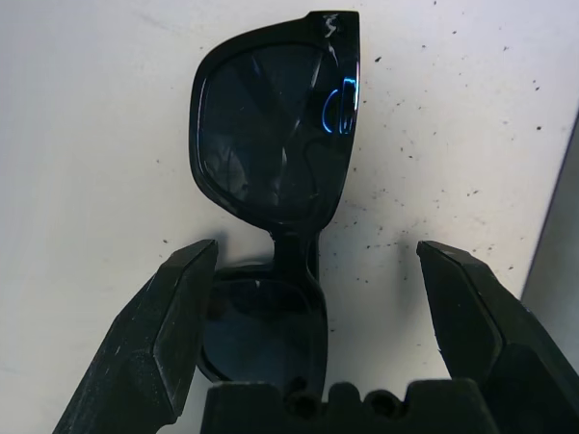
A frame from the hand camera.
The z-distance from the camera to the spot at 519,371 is 0.078 m.
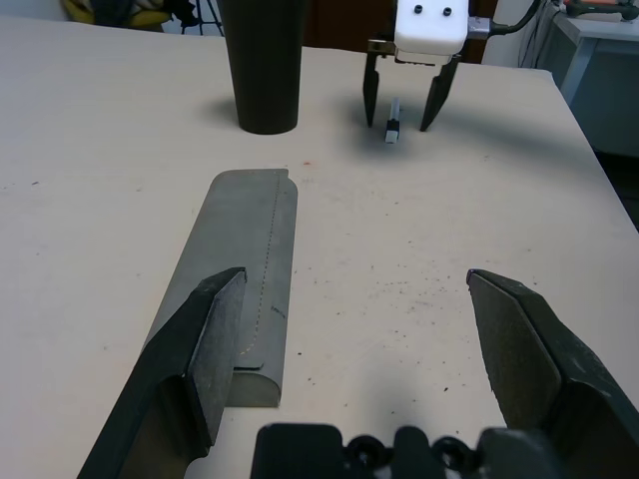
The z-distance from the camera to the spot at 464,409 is 0.162 m.
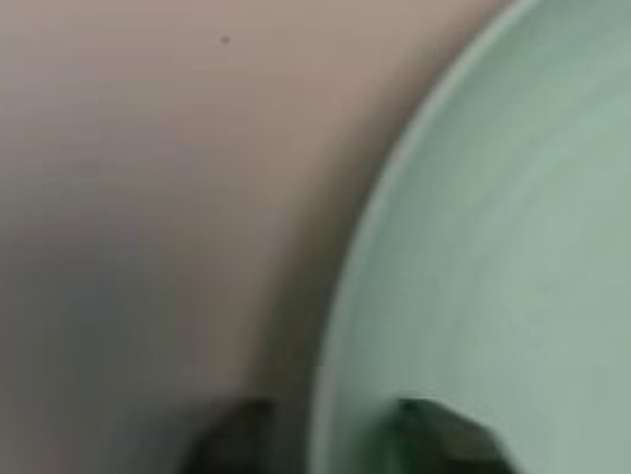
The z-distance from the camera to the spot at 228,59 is 0.145 m.
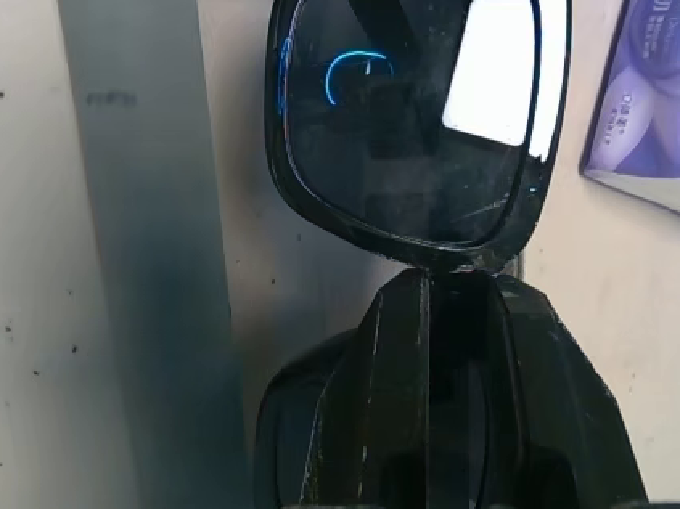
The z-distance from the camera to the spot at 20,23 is 0.125 m.
